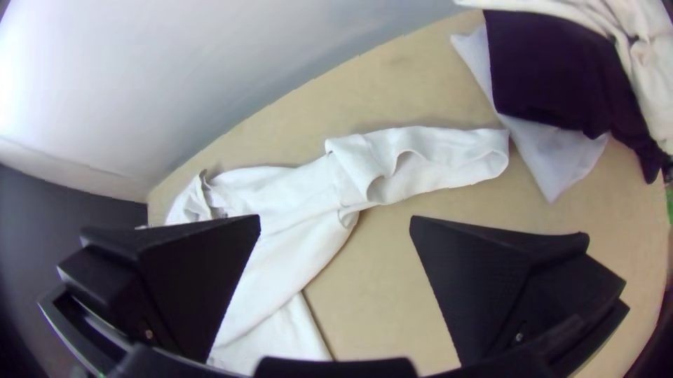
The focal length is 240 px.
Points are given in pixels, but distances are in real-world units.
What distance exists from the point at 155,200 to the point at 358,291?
70.7 centimetres

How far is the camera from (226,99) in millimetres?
529

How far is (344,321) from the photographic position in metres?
0.240

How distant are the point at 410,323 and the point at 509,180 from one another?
0.178m

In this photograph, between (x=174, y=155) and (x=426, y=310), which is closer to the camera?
(x=426, y=310)

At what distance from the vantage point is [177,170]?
1.779 feet

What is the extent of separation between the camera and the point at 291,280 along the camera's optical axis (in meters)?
0.266

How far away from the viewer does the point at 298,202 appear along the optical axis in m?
0.266

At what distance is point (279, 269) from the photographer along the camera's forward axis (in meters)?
0.274

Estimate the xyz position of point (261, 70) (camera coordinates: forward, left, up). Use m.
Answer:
(0.468, 0.161, 0.191)

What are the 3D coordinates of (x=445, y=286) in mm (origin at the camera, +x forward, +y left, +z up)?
(72, -39, -46)

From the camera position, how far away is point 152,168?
799 millimetres

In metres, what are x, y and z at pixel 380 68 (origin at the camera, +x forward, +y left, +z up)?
(0.294, -0.056, 0.119)

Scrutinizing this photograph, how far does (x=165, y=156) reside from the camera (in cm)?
73.3

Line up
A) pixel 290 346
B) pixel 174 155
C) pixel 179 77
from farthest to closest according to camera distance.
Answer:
1. pixel 174 155
2. pixel 179 77
3. pixel 290 346

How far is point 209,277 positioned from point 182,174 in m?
0.575

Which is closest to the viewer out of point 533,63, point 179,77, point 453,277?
point 453,277

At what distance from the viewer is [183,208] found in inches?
16.09

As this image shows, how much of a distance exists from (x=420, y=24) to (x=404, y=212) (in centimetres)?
36.9

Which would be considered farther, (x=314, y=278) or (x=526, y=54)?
(x=314, y=278)

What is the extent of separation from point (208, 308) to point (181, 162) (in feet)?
3.032

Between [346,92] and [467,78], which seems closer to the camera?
[467,78]

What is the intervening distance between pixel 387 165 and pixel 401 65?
0.142 meters
